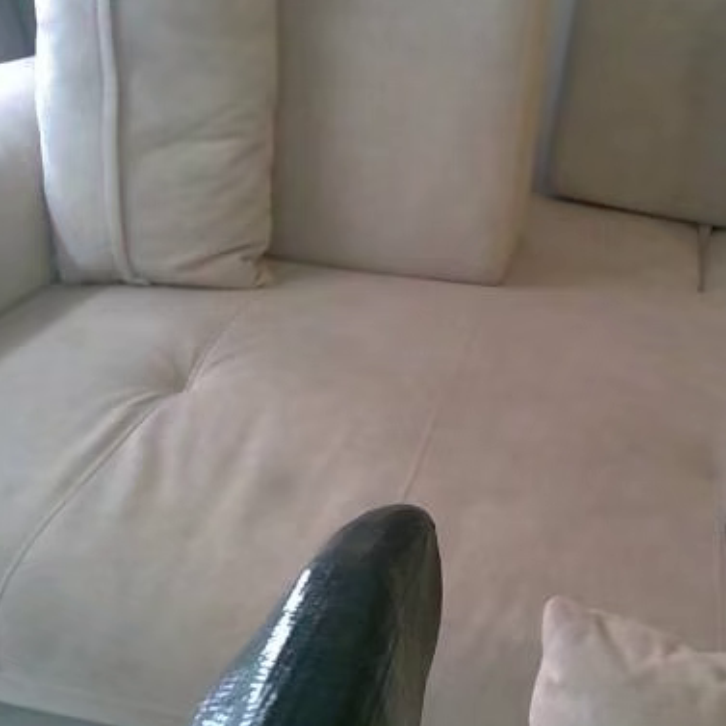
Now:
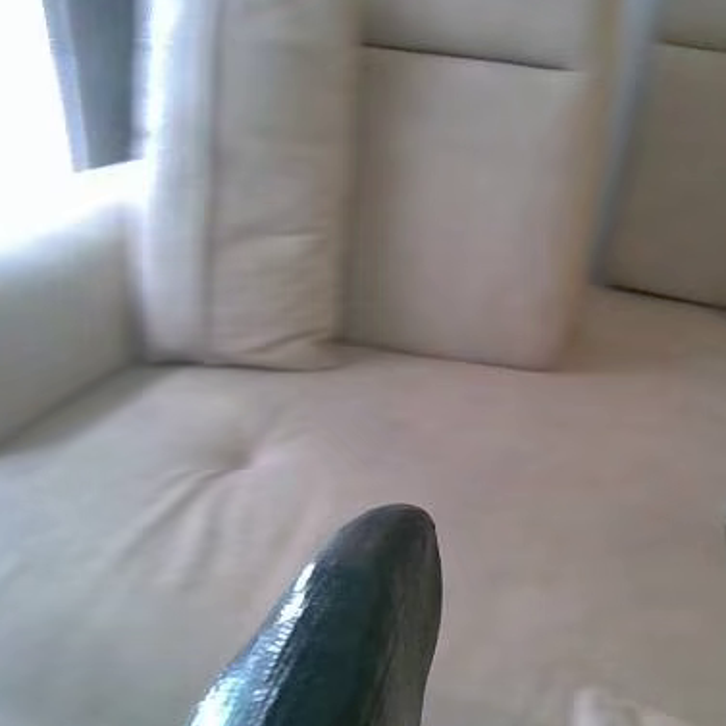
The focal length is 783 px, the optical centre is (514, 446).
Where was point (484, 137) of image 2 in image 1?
[420, 32]
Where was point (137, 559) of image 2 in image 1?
[72, 490]
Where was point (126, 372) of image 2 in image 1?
[41, 294]
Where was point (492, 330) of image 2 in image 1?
[435, 242]
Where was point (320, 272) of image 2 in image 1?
[250, 182]
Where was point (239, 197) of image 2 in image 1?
[155, 98]
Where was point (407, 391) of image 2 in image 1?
[349, 308]
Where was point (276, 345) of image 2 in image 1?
[205, 262]
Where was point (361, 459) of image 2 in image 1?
[304, 379]
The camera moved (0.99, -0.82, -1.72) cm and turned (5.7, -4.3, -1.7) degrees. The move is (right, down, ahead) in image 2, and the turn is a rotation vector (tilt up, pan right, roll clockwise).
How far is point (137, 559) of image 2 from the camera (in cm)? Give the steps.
Match in image 1: (72, 490)
Lens distortion: small
Without the rotation = (72, 490) rotated by (-5.7, 4.3, 1.7) degrees = (141, 554)
Disparity in y = 554 - 559 = -5 px, too small to triangulate
Depth ~ 72.4 cm
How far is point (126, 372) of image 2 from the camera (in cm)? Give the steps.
Match in image 1: (41, 294)
Lens distortion: small
Without the rotation = (41, 294) rotated by (-5.7, 4.3, 1.7) degrees = (127, 366)
Disparity in y = 366 - 372 = -6 px, too small to triangulate
Depth ~ 96.1 cm
